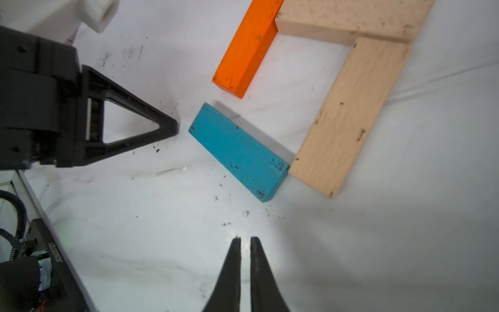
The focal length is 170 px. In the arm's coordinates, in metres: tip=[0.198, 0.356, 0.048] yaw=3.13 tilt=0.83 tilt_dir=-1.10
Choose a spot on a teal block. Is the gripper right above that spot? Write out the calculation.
Teal block: pixel (237, 151)
Going straight down, the gripper lands at: (267, 236)
Error right in the picture ≈ -0.015 m
Error up in the picture ≈ 0.057 m
Picture right, in the arm's axes = (cos(yaw), sin(yaw)) = (cos(3.13), sin(3.13)) = (-1.000, 0.012)
Picture up, in the arm's axes = (-sin(yaw), cos(yaw)) = (-0.012, -1.000)
Move = error right · picture right + error up · picture up = -0.015 · (-1.000, 0.012) + 0.057 · (-0.012, -1.000) = (0.014, -0.057) m
Target = tip + move = (0.198, 0.356) + (0.014, -0.057) = (0.212, 0.299) m
Length of the move = √(0.014² + (-0.057)²) = 0.059 m
Lined up (within 0.02 m)? 0.059 ≥ 0.02, so no
